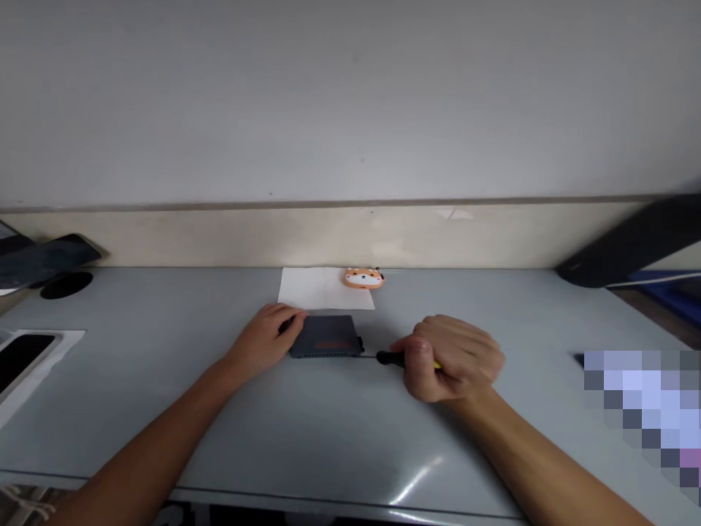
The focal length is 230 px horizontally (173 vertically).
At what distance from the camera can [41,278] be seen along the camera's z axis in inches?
11.10

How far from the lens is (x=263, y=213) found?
363 millimetres

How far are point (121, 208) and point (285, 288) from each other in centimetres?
34.8

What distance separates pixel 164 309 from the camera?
0.35m

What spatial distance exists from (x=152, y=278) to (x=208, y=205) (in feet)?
0.82

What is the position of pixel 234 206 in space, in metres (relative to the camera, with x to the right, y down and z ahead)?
(-0.193, -0.126, 0.344)

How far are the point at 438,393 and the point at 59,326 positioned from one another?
0.57m

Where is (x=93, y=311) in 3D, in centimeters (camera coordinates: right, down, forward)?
(-46.7, 12.2, 32.0)

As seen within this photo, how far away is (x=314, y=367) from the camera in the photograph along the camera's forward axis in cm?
31.4

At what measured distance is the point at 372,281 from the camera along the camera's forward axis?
0.43m

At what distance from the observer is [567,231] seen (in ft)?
1.57

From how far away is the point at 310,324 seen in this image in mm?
338

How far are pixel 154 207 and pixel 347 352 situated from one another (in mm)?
437

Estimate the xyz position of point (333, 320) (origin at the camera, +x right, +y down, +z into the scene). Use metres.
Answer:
(-0.029, 0.115, 0.350)

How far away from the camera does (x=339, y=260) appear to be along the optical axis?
18.16 inches

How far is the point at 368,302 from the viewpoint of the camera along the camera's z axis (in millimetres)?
421
